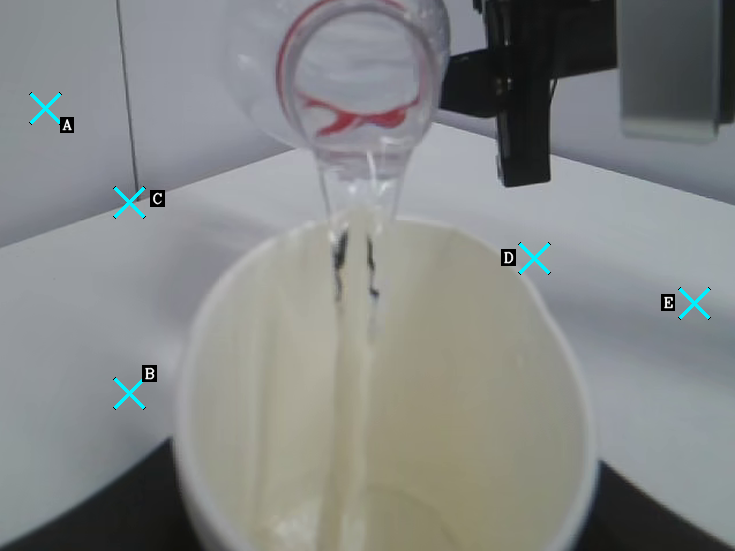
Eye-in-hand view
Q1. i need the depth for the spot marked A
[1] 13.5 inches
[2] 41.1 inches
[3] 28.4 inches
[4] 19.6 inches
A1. 1

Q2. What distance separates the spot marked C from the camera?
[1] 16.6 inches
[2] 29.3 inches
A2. 1

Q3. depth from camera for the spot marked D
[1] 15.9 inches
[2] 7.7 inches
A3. 1

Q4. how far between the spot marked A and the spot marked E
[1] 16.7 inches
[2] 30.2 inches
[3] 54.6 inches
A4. 1

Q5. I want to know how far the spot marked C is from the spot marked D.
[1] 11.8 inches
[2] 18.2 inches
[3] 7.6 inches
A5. 1

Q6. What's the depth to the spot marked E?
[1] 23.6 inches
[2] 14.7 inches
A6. 2

